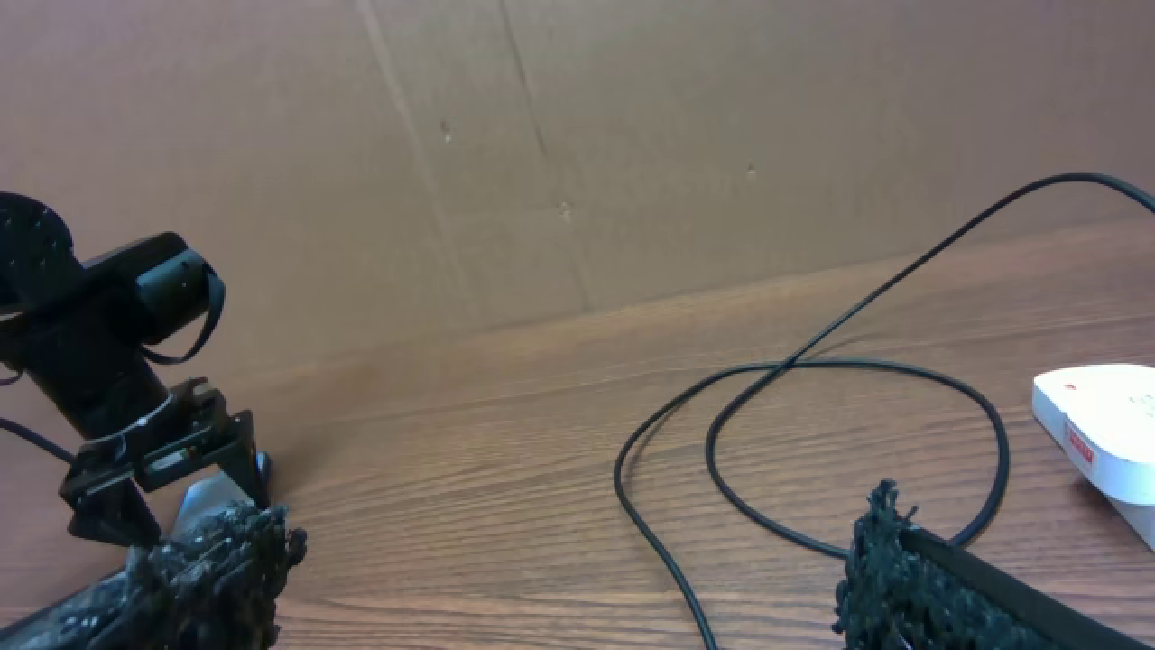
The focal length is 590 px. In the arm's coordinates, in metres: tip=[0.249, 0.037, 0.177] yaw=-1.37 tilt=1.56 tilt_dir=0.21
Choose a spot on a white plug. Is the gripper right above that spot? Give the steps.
White plug: at (1092, 399)
Where the gripper would land: below the image
Gap right in the image ~ 0.228 m
Gap up in the image ~ 0.181 m
Image right, in the arm's axes = (cos(yaw), sin(yaw)) = (cos(-1.37), sin(-1.37)) = (0.199, -0.980)
Image up, in the arm's axes = (-sin(yaw), cos(yaw)) = (0.980, 0.199)
Move = gap right * image right + gap up * image up = 0.228 * (0.199, -0.980) + 0.181 * (0.980, 0.199) = (0.223, -0.187) m
New position = tip + move = (0.249, 0.037) + (0.223, -0.187) = (0.472, -0.150) m
Distance to move = sqrt(0.223**2 + (-0.187)**2) = 0.291 m
Lined up (within 0.02 m)? 0.291 >= 0.02, so no
